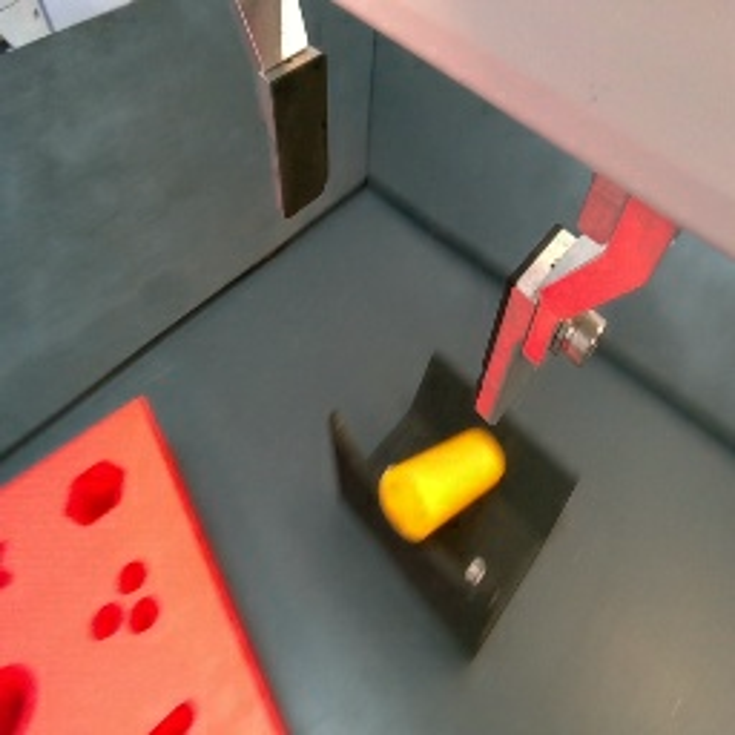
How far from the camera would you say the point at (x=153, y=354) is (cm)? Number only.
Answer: 41.0
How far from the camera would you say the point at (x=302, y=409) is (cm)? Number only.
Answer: 37.0
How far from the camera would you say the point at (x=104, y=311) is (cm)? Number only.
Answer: 39.1
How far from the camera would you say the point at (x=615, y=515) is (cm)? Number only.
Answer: 30.9
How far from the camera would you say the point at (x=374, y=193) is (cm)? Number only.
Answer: 51.6
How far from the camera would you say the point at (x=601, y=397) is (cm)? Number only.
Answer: 35.8
